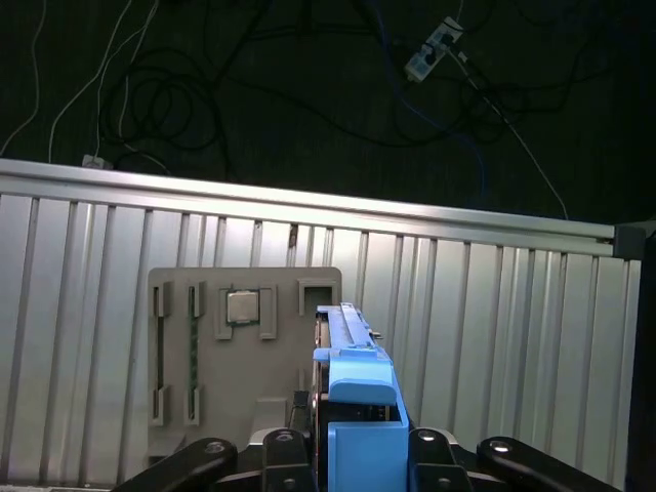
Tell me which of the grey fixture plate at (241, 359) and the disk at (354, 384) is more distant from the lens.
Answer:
the grey fixture plate
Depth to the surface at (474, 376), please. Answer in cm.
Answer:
46.2 centimetres
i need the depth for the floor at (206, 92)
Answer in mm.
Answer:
1266 millimetres
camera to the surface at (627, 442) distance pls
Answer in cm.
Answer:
47.3 centimetres
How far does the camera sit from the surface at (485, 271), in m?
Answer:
0.466 metres
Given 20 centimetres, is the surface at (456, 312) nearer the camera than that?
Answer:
no
